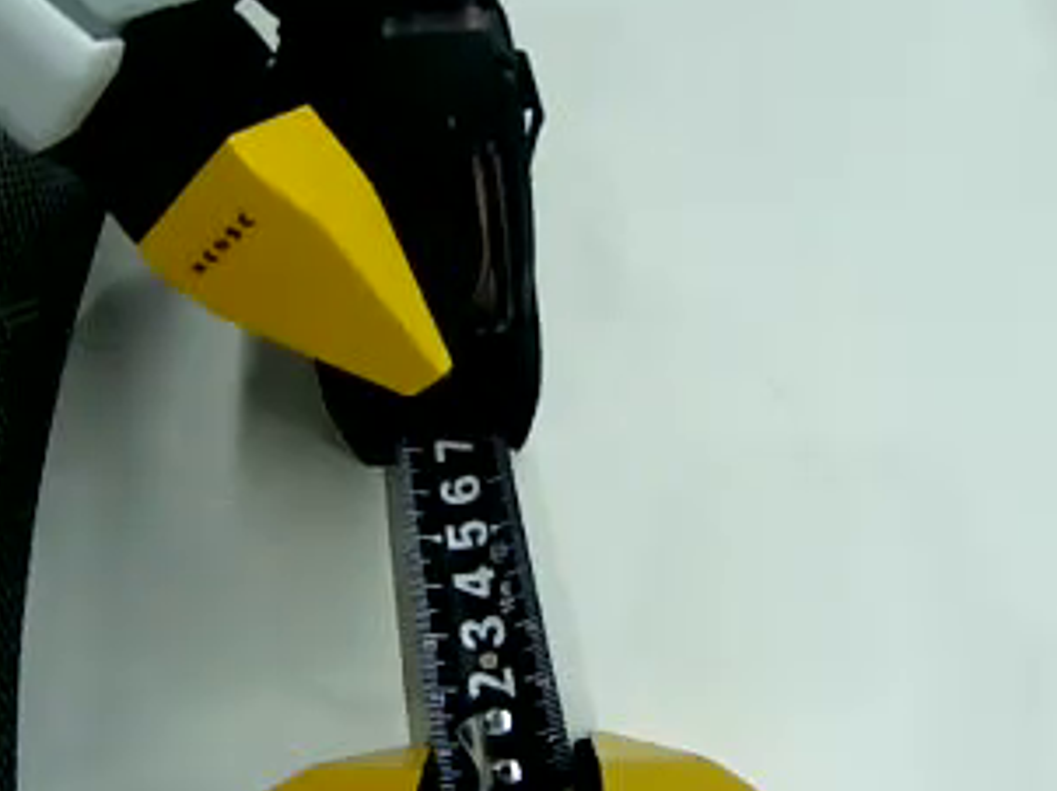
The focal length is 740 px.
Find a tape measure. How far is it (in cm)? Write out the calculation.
Position in the image: (470, 614)
Endpoints: (405, 638), (539, 610)
Apparent span = √((539 - 405)² + (638 - 610)²) = 137 px
Physical span ≈ 2.4 cm
Depth = focal length · physical span / apparent span = 740 · 2.4 / 137 = 13.0 cm
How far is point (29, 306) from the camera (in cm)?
18.9
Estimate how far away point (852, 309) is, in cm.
17.9
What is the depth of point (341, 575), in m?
0.148
